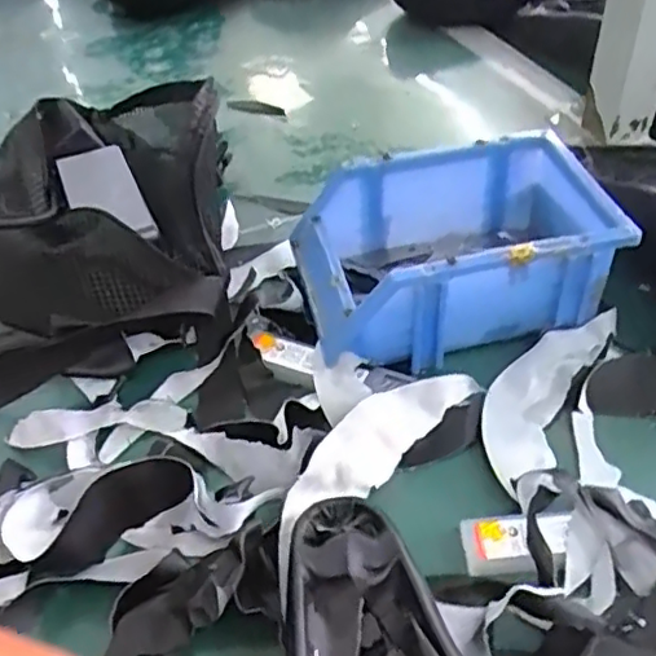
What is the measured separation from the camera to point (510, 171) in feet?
1.604

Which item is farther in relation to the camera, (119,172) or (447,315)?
(119,172)

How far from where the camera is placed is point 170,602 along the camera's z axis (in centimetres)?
33.3

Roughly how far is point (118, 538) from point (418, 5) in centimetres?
70.0

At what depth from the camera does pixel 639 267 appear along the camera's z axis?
47.4 centimetres

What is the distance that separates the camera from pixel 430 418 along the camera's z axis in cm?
39.6

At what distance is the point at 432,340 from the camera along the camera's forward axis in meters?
0.419

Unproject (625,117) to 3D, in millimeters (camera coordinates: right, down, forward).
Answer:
(240, -170, 582)

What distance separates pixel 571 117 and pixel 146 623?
54.8 cm

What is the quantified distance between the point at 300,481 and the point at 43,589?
0.127 metres

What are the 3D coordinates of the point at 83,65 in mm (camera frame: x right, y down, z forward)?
(-269, -289, 798)

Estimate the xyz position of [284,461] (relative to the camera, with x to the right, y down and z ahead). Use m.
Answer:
(-0.022, 0.066, 0.362)

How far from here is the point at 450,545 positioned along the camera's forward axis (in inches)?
14.70

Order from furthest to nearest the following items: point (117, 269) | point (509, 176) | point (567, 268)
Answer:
point (509, 176) > point (117, 269) > point (567, 268)

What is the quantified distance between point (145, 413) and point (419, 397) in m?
0.154

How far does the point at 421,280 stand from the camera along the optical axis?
0.383m

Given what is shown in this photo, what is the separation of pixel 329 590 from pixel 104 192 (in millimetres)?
387

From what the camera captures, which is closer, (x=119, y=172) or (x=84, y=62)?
(x=119, y=172)

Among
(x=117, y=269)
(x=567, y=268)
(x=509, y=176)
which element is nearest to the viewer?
(x=567, y=268)

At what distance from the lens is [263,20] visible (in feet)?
3.006

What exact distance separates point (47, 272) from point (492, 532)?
1.001ft

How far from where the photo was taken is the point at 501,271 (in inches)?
15.56

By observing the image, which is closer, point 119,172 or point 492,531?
point 492,531
